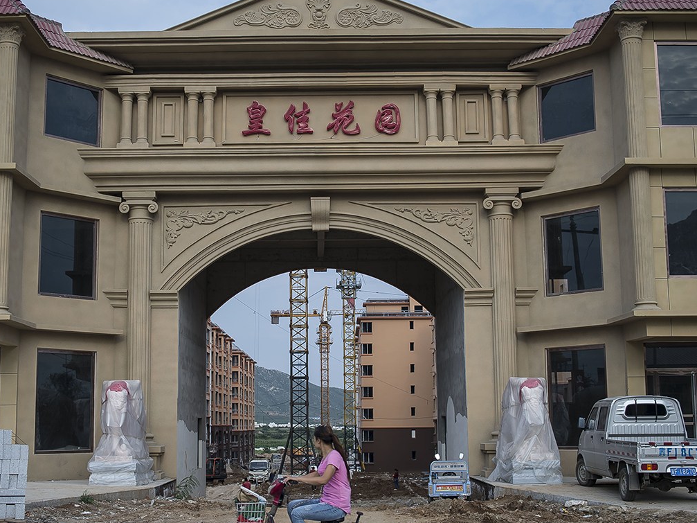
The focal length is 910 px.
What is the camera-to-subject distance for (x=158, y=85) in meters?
21.3

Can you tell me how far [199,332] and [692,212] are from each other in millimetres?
12940

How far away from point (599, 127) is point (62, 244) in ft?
40.5

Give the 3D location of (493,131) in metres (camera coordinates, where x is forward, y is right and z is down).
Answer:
(21.54, 3.37, -3.04)

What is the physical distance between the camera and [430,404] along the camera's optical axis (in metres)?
69.0

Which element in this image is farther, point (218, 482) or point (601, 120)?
point (218, 482)

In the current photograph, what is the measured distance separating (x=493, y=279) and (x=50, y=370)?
10.1 metres

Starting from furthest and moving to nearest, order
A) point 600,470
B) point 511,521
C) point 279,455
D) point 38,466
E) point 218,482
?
1. point 279,455
2. point 218,482
3. point 38,466
4. point 600,470
5. point 511,521

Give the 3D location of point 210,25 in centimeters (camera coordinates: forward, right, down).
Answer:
(2105, -318, -542)

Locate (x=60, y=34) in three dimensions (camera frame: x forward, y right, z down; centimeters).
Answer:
(2075, -658, -517)

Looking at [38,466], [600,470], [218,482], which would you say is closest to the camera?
[600,470]

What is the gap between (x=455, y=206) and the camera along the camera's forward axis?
70.0 ft

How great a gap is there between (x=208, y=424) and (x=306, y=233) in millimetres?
51871

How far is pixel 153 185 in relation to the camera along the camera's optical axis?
20.8m

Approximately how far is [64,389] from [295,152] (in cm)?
743

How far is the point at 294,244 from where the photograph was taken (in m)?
25.7

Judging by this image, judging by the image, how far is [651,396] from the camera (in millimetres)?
16490

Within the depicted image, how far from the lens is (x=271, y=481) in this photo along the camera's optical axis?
798cm

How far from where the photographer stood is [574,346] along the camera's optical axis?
20607 mm

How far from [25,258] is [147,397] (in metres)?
4.05

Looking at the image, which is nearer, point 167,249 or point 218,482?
point 167,249

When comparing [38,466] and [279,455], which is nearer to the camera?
[38,466]

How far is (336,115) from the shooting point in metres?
21.4
